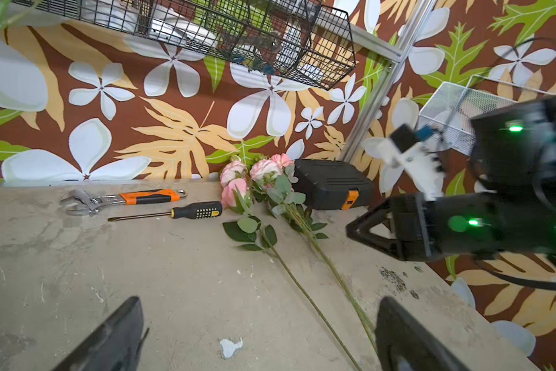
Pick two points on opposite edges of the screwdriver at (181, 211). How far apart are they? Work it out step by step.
Real size ≈ 18.9 cm
Opposite edges: (107, 219), (222, 208)
Size in pixels = sqrt((222 - 107)^2 + (219 - 208)^2) = 116 px
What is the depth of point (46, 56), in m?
0.393
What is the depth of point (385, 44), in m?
0.699
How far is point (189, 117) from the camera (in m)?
0.558
